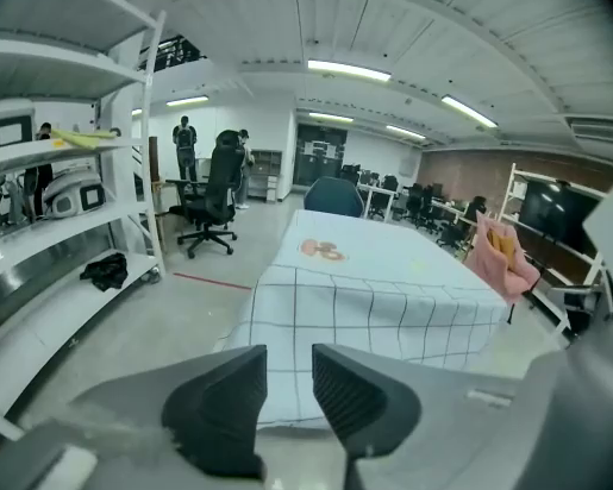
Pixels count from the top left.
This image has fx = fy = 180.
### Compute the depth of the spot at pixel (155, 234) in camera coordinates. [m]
1.00 m.

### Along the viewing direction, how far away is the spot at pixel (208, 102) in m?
3.46 m.

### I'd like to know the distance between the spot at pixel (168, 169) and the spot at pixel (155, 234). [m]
4.52 m.

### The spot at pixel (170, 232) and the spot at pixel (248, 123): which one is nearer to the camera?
The spot at pixel (170, 232).

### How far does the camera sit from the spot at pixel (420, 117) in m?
3.67 m.

